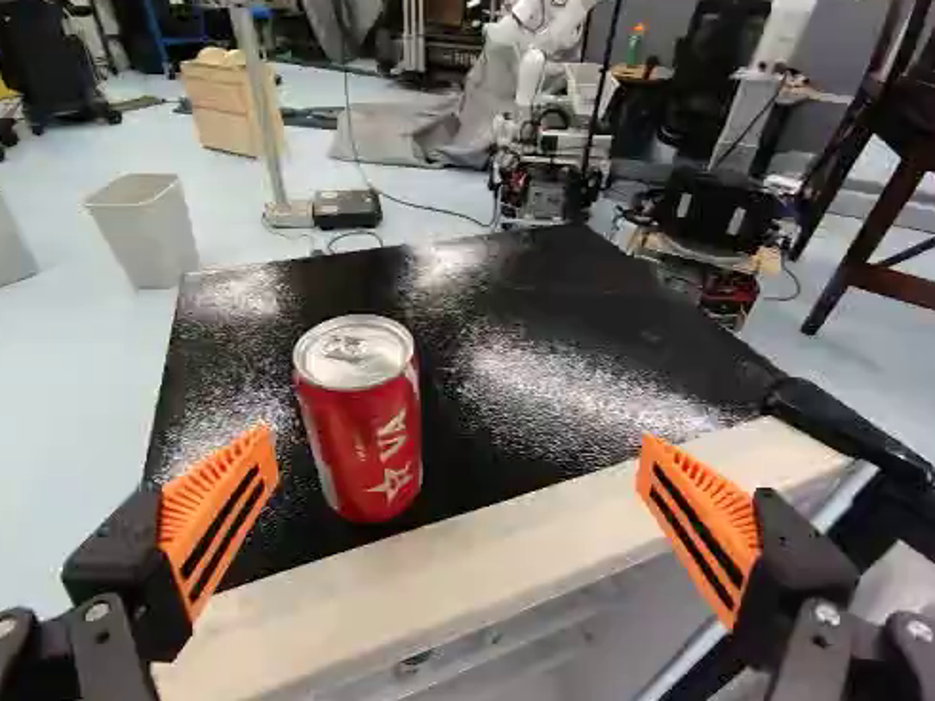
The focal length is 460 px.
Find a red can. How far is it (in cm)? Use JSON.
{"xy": [357, 362], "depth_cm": 20.7}
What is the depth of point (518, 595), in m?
0.230
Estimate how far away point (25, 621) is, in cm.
10.2
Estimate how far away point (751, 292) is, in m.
1.524
